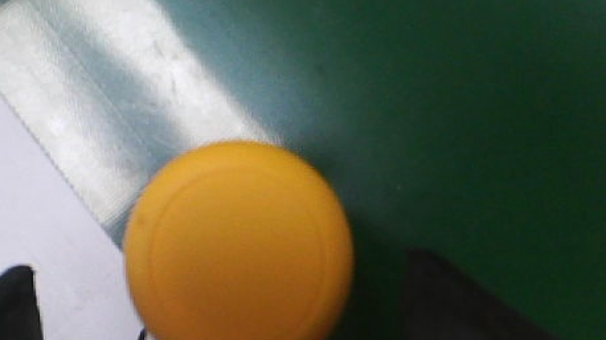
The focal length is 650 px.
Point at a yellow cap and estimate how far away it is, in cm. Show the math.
Pixel: (240, 258)
Edges: (128, 276), (352, 244)
Size in pixels = √((352 − 128)² + (276 − 244)²) = 226 px
Actual size ≈ 3.7 cm
Distance = focal length × actual size ÷ size in pixels = 650 × 3.7 ÷ 226 = 10.6 cm
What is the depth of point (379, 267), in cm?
17.7
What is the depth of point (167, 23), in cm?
18.6
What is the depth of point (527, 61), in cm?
17.9
